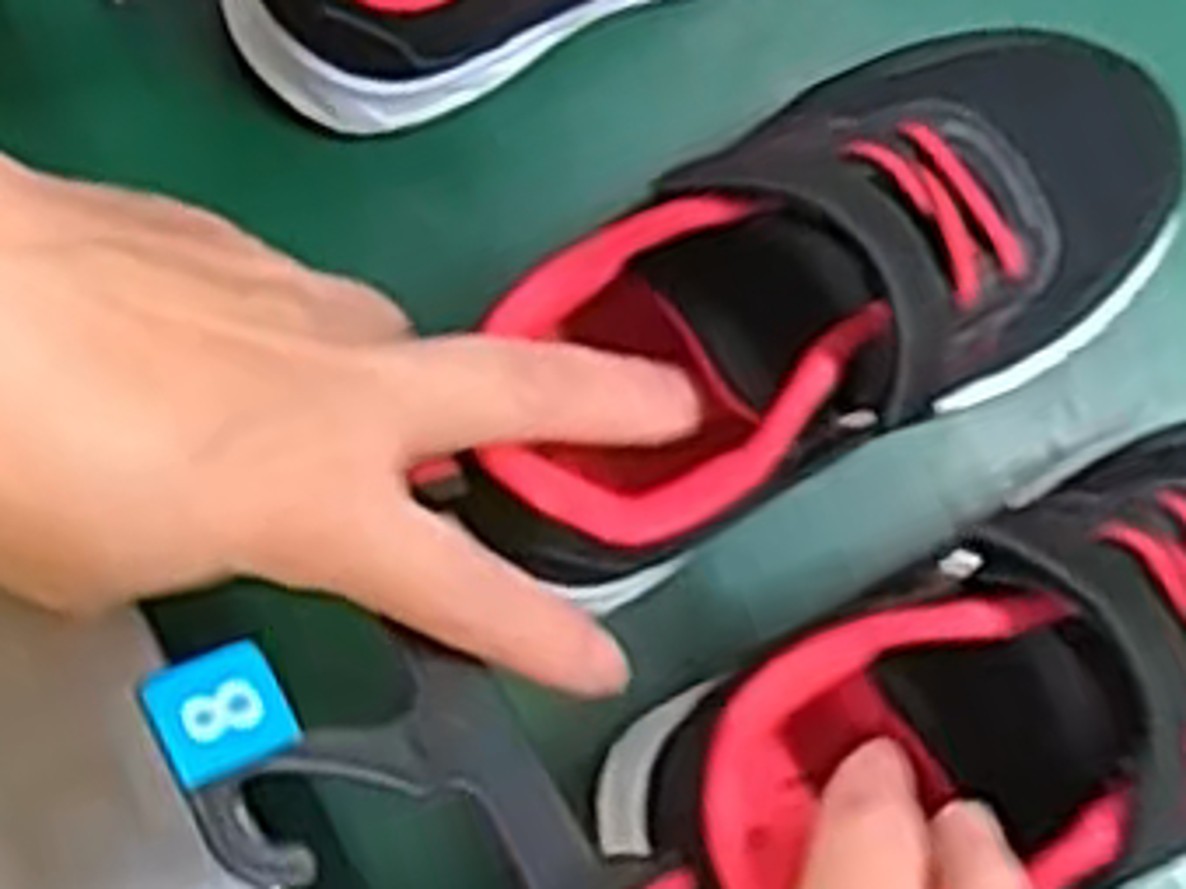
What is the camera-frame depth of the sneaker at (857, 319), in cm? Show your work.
Edges: (435, 504), (1166, 95)
True size across the line of sight ≈ 16.1 cm
Size in the image = √((1166 - 435)² + (504 - 95)²) = 838 px
Focal length ≈ 2000 px
Depth = focal length · true size / size in the image = 2000 · 16.1 / 838 = 38.4 cm
